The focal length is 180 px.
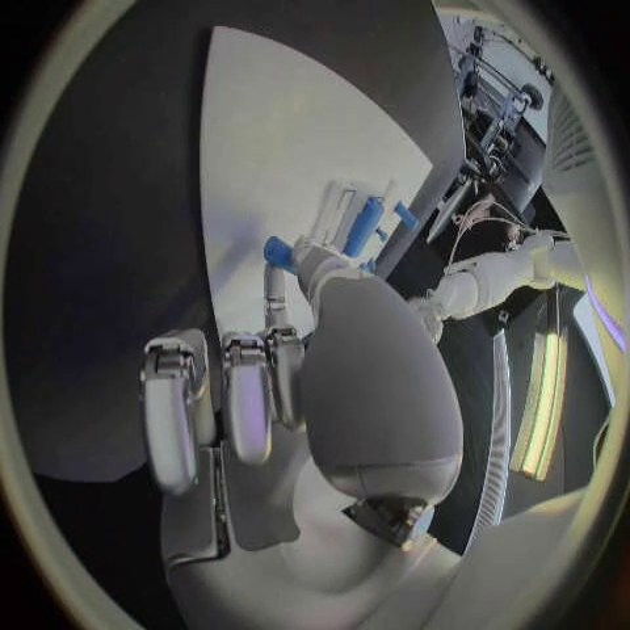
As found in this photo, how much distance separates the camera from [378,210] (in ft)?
0.56

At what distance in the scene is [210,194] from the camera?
8.7 cm

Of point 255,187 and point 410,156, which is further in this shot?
point 410,156

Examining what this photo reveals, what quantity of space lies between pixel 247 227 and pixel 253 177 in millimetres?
33

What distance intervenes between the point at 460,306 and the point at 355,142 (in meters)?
0.39

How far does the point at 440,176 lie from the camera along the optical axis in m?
0.35

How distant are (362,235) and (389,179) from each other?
85 mm

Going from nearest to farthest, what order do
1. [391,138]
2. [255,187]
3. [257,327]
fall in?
[255,187] → [391,138] → [257,327]

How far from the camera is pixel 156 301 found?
0.10m

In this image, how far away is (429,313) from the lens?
377 mm

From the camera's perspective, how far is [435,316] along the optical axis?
14.37 inches

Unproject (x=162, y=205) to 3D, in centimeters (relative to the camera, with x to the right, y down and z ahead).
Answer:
(-8.3, -4.8, 7.1)

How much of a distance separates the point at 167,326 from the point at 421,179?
0.43 metres

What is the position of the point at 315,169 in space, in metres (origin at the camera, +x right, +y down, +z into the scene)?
(0.003, -0.092, 0.125)

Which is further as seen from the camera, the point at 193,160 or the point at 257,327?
the point at 257,327

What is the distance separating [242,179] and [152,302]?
96 mm

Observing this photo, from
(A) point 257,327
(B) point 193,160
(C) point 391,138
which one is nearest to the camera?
(B) point 193,160

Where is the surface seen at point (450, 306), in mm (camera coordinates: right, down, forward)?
(325, -13, 340)

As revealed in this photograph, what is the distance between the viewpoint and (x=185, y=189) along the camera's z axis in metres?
0.08

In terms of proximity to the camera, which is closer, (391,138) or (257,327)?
(391,138)

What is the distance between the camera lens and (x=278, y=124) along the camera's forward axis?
0.271ft

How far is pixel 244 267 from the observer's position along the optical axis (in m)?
0.15
